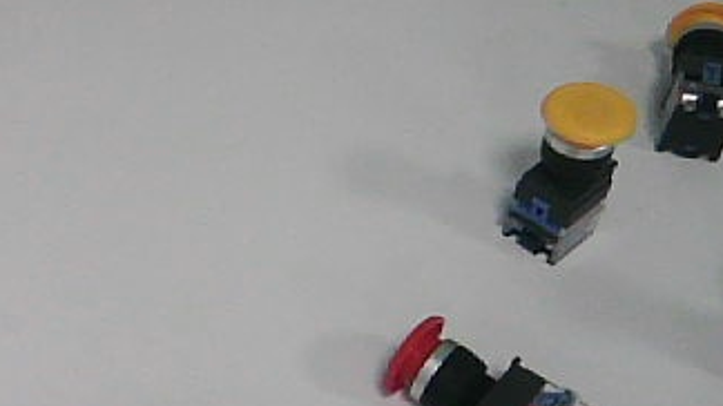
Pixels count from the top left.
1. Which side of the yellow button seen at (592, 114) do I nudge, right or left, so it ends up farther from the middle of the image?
left
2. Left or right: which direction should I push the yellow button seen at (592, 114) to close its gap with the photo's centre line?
left
